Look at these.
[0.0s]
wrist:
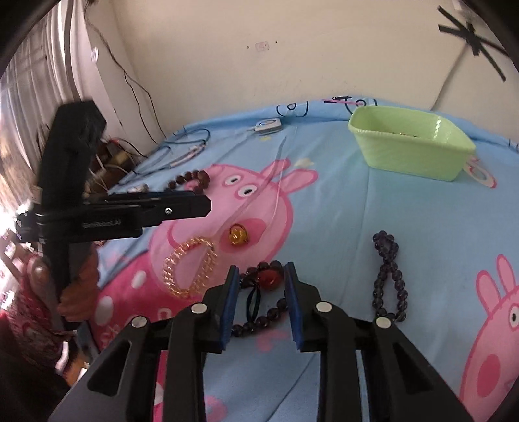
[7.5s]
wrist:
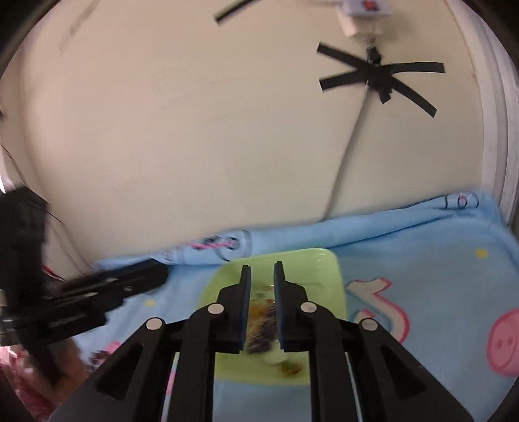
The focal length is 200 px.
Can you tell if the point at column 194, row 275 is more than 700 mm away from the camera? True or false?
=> False.
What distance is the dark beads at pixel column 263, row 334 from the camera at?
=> Approximately 218 mm.
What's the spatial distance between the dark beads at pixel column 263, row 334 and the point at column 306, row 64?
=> Approximately 357 mm.
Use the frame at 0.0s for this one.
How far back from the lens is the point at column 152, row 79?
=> Approximately 530 mm.
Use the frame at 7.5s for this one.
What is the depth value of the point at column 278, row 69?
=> Approximately 211 mm.
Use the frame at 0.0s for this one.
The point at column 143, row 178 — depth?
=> Approximately 432 mm.
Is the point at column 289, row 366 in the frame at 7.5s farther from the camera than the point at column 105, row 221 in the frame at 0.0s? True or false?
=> True.
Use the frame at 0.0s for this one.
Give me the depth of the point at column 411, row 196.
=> Approximately 165 mm.
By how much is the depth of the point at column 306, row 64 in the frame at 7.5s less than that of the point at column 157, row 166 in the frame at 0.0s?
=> 272 mm.
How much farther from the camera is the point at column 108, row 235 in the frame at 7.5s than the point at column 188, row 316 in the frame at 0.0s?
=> 395 mm.
